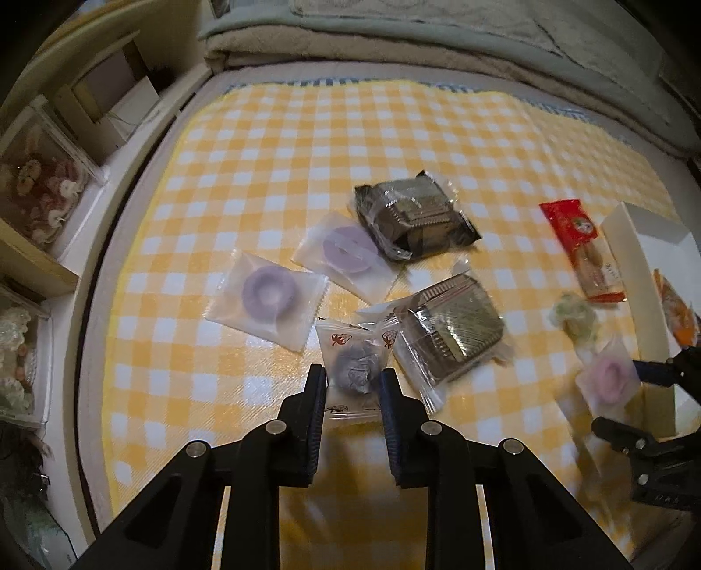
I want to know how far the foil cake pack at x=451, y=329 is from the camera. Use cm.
Roughly 15.2 cm.
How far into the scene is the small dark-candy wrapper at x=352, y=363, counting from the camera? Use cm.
Roughly 13.0 cm.
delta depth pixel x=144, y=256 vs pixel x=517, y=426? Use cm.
Roughly 4.2 cm.
